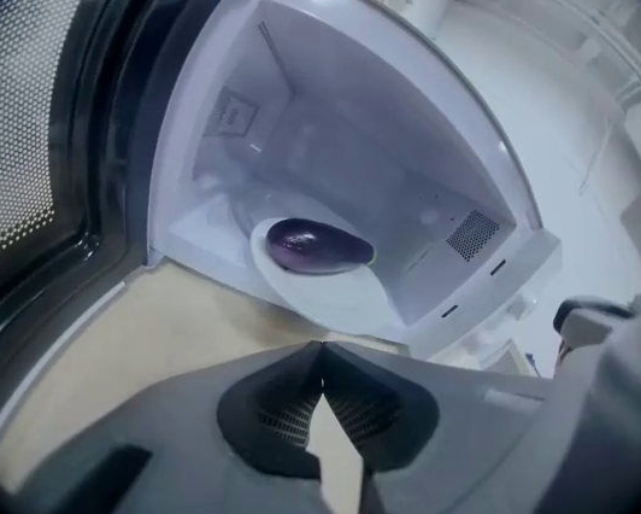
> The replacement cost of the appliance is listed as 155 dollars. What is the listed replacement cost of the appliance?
The listed replacement cost is 155 dollars.
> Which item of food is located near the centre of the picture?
An eggplant
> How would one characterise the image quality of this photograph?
The image is somewhat soft, with visible wide-angle distortion.
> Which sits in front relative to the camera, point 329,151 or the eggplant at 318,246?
the eggplant at 318,246
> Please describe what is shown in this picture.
A dark gripper points towards an open microwave in which a purple eggplant rests on a white plate.
